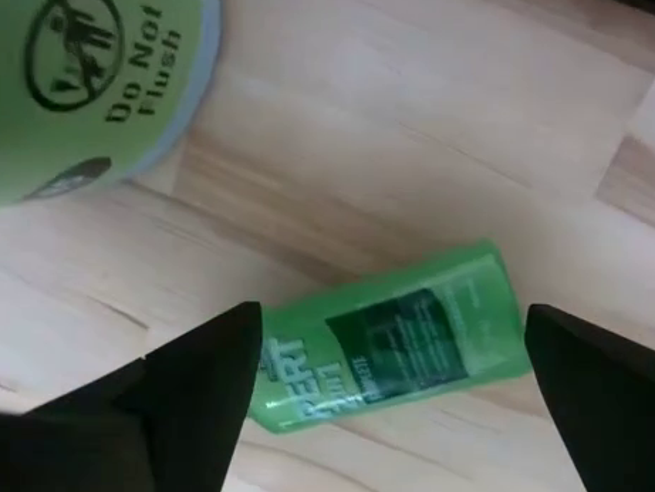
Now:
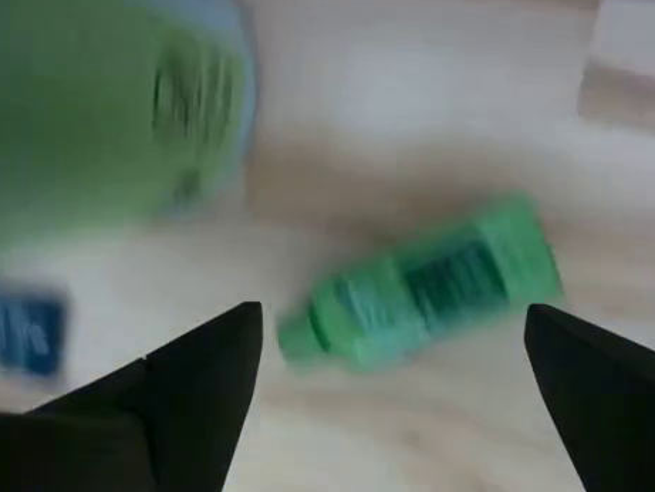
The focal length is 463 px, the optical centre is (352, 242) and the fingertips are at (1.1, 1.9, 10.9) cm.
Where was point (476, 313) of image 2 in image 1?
[423, 384]
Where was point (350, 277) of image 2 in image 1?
[270, 327]
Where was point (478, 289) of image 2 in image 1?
[428, 358]
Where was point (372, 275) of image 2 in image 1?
[305, 316]
